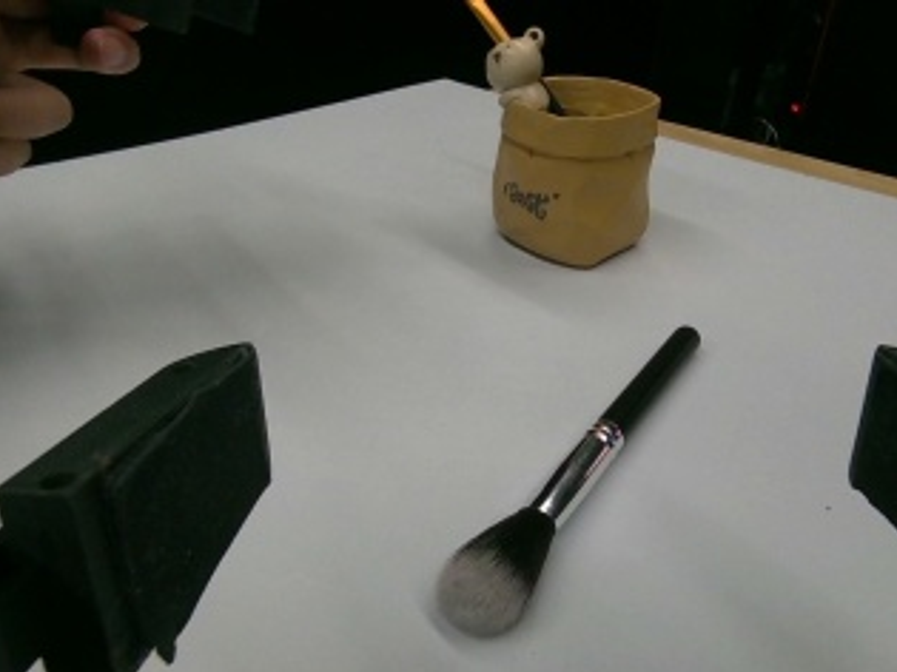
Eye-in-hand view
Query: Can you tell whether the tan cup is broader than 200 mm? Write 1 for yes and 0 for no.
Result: 0
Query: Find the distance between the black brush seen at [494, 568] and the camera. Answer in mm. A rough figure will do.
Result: 158 mm.
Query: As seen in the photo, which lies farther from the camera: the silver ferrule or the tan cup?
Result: The tan cup.
